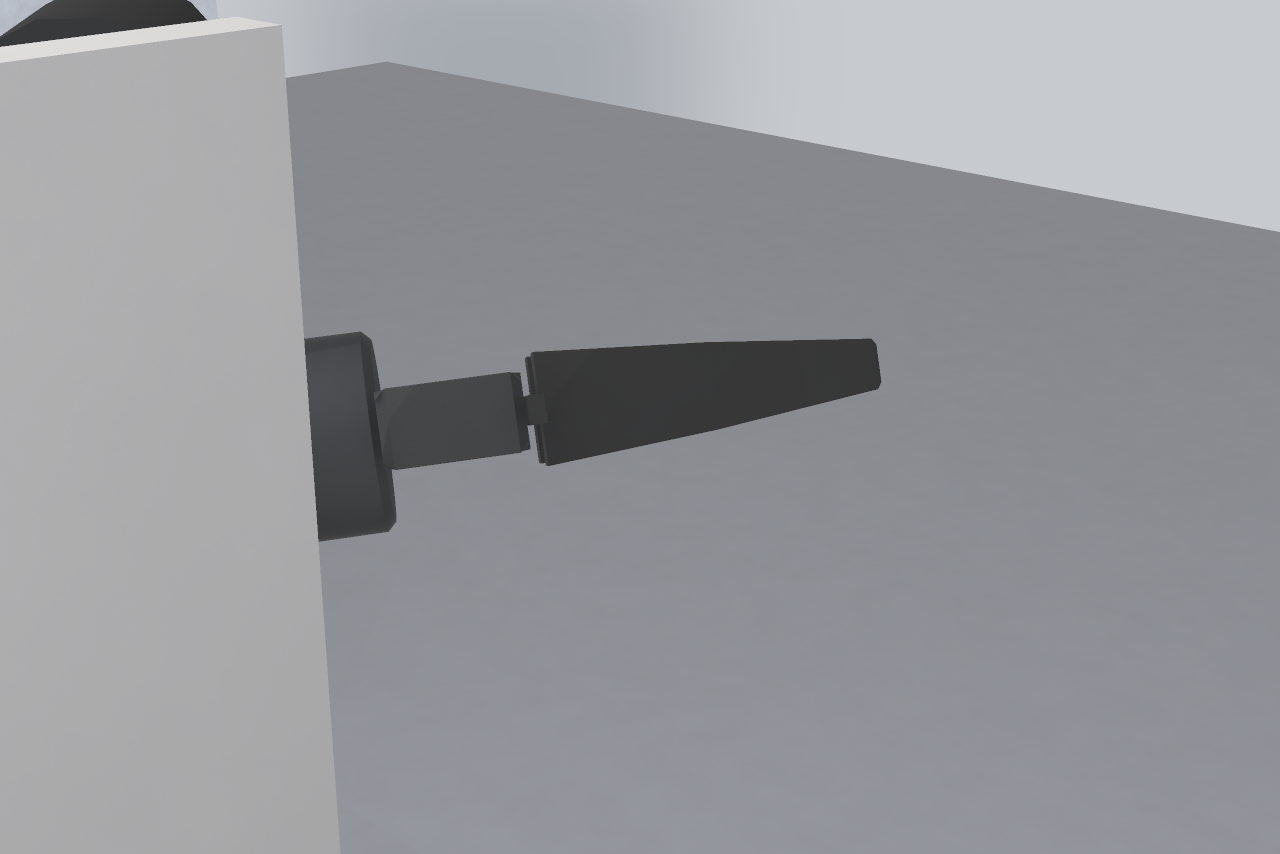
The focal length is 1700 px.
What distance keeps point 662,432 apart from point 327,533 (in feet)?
0.38

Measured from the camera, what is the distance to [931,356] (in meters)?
3.67

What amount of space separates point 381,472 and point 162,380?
10.9 centimetres

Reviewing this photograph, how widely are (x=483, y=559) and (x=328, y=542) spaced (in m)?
0.27

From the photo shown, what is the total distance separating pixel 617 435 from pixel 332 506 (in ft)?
0.31

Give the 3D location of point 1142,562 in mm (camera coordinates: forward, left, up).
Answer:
(2756, -817, -220)

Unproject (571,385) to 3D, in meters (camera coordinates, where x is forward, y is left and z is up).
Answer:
(0.551, 0.022, 0.013)

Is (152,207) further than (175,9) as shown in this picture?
No

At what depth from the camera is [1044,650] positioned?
248.7cm

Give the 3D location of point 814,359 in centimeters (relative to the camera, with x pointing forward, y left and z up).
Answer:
(56.8, -5.8, 2.3)

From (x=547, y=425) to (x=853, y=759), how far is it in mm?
1751

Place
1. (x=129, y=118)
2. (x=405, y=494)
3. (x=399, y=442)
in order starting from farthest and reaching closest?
(x=405, y=494) → (x=399, y=442) → (x=129, y=118)

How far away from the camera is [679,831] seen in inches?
81.40

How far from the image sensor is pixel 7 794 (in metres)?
0.44

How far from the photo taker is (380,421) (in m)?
0.52

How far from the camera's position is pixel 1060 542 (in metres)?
2.82

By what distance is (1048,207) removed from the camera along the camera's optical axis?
191.24 inches

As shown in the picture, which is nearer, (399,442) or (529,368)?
(399,442)

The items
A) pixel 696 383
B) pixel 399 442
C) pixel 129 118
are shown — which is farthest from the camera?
pixel 696 383

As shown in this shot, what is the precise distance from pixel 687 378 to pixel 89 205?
212 millimetres

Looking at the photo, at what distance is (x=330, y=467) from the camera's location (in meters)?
0.54

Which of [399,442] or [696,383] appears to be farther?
[696,383]

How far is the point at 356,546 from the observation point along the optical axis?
9.150 ft
